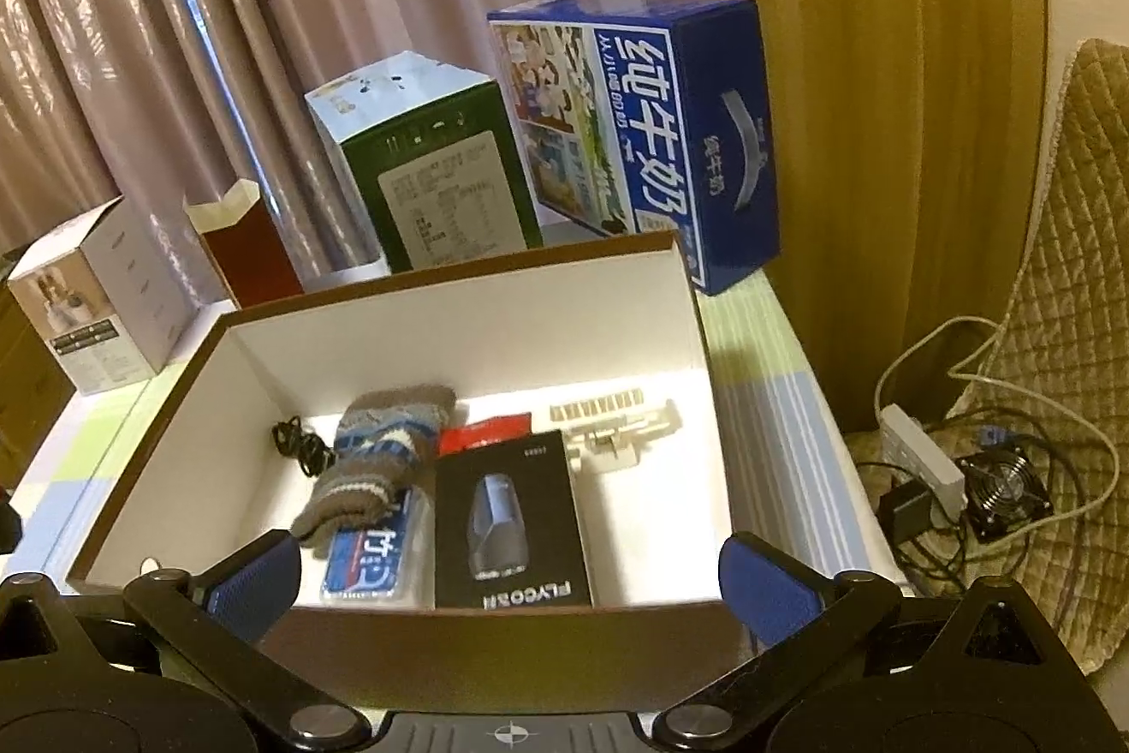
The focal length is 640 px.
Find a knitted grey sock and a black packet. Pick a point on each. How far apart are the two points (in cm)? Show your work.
Knitted grey sock: pixel (385, 433), depth: about 42.9 cm
Black packet: pixel (509, 546), depth: about 32.6 cm
Gap across the image: about 9.8 cm
Depth gap = 42.9 - 32.6 = 10.3 cm
Straight-line distance = sqrt(gap across the image^2 + depth gap^2) = sqrt(9.8^2 + 10.3^2) = 14.2 cm
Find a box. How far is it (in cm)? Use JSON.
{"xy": [95, 287], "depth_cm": 57.2}
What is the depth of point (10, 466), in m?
1.017
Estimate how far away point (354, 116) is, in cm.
46.6
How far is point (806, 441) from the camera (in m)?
0.376
